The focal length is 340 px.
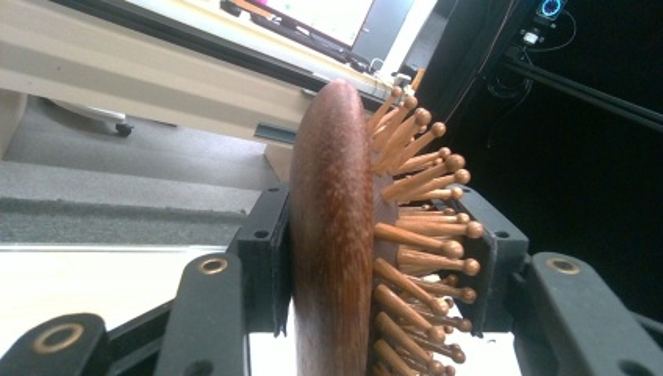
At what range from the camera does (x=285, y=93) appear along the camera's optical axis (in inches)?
53.25

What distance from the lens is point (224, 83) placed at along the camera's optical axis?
123.6 centimetres

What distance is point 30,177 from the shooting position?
1164mm

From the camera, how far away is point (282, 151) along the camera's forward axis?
1.916 meters

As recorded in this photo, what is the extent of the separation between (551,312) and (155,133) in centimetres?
196.8

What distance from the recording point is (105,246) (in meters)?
1.068

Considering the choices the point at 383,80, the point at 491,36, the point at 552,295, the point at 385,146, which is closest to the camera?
the point at 552,295

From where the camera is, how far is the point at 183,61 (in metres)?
1.135

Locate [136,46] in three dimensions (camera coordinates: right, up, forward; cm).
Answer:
(-61.1, 44.4, 105.3)

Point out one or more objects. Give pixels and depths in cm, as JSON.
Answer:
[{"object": "hairbrush", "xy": [336, 235], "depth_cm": 7.1}]

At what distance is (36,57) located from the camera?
3.193ft

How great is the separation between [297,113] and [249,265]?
140.0 cm

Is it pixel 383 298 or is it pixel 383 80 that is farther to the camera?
pixel 383 80

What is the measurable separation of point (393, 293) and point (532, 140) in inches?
53.05

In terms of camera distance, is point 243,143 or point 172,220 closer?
point 172,220

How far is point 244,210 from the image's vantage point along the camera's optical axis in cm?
154.1

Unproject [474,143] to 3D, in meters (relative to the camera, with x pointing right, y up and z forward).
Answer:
(0.587, 0.185, 1.396)

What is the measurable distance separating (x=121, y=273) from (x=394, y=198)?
0.312 metres
